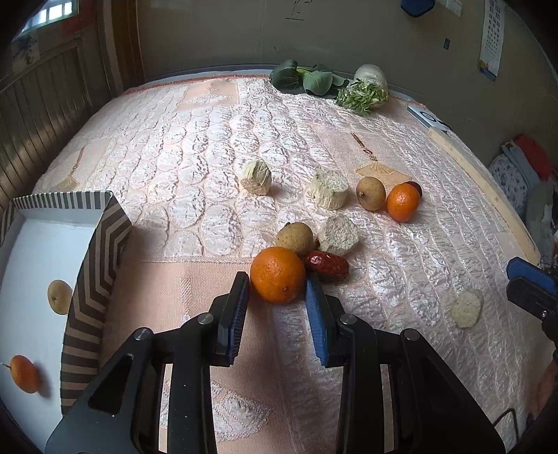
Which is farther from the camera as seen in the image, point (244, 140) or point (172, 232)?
point (244, 140)

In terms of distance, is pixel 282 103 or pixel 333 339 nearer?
pixel 333 339

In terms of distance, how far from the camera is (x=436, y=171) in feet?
0.746

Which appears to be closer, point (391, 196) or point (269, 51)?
point (391, 196)

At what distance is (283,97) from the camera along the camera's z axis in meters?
0.309

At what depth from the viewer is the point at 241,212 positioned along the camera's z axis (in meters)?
0.160

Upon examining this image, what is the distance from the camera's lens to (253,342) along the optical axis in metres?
0.107

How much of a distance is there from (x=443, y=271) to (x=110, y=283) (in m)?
0.256

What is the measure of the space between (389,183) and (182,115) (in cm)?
28.1

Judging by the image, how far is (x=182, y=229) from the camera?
14.7 centimetres

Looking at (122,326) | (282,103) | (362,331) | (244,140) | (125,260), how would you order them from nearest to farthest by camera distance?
(362,331), (122,326), (125,260), (244,140), (282,103)

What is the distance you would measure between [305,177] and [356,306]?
119mm

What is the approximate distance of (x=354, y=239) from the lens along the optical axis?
136 mm

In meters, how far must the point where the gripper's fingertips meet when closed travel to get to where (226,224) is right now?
0.056

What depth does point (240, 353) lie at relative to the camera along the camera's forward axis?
0.337 ft

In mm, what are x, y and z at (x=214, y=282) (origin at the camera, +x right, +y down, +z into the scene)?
(-38, 33, 126)

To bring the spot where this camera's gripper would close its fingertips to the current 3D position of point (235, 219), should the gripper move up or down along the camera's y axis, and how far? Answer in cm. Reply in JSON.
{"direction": "up", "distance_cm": 4.2}

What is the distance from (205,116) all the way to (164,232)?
192 millimetres

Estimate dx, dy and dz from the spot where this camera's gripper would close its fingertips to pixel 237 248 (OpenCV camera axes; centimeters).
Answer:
(-2.6, -2.2, 1.1)

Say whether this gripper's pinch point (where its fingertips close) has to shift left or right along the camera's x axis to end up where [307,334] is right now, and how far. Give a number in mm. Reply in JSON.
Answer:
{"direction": "right", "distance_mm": 19}

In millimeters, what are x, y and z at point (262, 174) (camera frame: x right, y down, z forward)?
(-10, -40, 157)

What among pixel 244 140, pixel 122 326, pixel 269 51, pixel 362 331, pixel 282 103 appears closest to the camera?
pixel 362 331

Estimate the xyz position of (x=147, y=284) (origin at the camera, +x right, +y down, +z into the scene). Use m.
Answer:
(-0.084, 0.037, 0.119)

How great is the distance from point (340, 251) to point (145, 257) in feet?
0.436

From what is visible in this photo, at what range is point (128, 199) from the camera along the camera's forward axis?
16.1 cm

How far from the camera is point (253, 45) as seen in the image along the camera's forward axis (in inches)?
17.73

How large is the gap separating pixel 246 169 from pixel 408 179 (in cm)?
18.2
